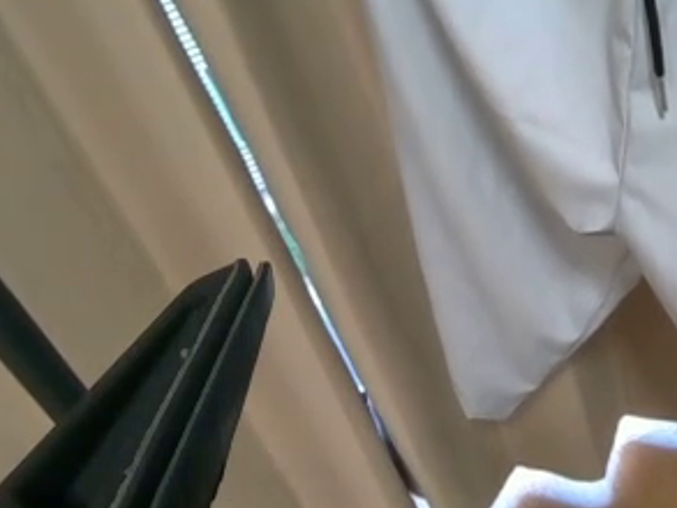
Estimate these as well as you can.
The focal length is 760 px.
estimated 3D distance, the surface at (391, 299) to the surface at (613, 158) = 37.6 cm.
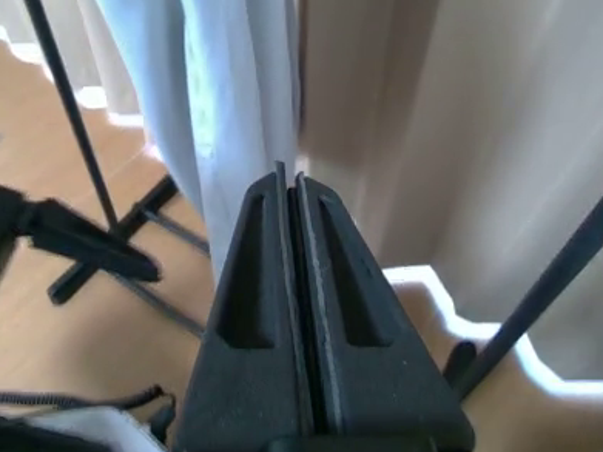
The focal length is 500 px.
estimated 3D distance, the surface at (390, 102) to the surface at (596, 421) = 65.2 cm.
